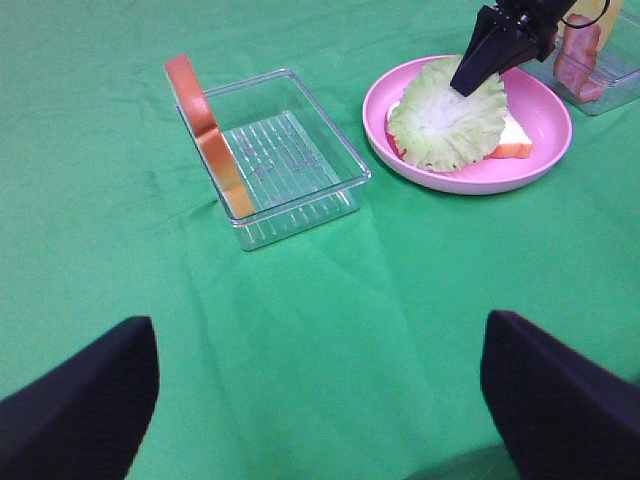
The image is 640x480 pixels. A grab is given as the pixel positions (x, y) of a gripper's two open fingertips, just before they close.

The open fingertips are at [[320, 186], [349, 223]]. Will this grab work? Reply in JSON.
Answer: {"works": true}

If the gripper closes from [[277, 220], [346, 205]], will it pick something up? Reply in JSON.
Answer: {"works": false, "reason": "too_narrow"}

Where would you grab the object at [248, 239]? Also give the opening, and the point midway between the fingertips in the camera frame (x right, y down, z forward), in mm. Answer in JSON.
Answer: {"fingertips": [[152, 94], [209, 78]], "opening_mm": 50, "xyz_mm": [-118, -114, 428]}

